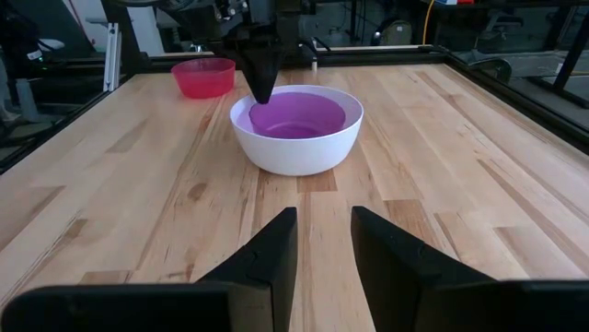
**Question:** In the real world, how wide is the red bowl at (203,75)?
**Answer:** ~106 millimeters

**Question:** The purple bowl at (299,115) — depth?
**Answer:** ~429 millimeters

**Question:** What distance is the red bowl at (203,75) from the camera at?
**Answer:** ~540 millimeters

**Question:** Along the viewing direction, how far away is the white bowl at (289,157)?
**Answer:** ~324 millimeters

